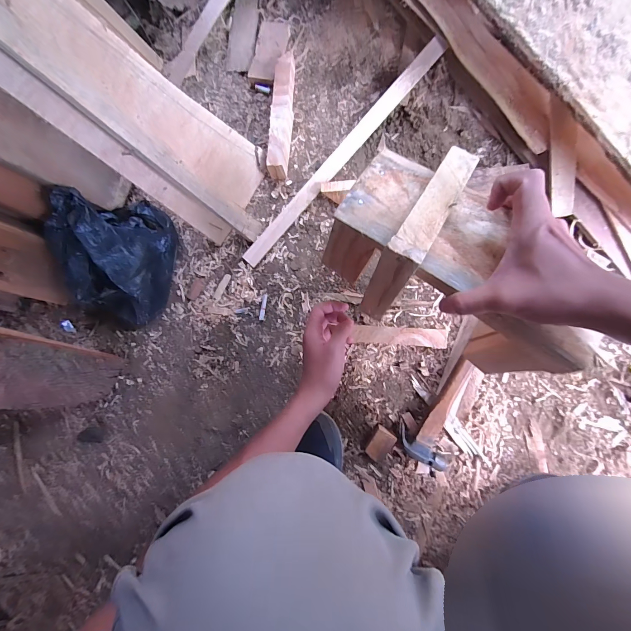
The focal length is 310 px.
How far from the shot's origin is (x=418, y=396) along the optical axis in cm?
53.2

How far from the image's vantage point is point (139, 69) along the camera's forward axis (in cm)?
38.0

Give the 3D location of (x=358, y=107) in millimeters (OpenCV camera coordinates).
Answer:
(77, -368, 552)

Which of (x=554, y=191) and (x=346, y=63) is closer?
(x=554, y=191)

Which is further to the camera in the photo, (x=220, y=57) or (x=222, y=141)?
(x=220, y=57)

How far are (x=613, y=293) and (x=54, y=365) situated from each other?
68.0cm

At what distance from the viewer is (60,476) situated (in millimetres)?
617

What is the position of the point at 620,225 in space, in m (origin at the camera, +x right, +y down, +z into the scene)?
(0.483, -0.143, 0.492)

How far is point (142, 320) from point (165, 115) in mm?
348

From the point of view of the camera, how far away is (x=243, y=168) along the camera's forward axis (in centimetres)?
53.5

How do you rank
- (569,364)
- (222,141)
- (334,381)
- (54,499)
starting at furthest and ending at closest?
1. (54,499)
2. (222,141)
3. (334,381)
4. (569,364)

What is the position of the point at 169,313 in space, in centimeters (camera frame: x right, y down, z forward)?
(-27.2, -0.5, 58.1)

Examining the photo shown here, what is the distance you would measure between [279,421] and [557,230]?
340mm

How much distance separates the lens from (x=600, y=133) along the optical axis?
425 mm

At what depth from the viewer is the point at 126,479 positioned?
59.0 centimetres

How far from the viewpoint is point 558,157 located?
48.9cm

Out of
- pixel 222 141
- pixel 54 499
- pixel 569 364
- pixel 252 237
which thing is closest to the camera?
pixel 569 364

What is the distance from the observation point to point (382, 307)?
371mm

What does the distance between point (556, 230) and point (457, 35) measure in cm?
44.2

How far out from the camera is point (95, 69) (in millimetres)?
342

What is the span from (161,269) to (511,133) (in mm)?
639

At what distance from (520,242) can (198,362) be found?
0.514 meters
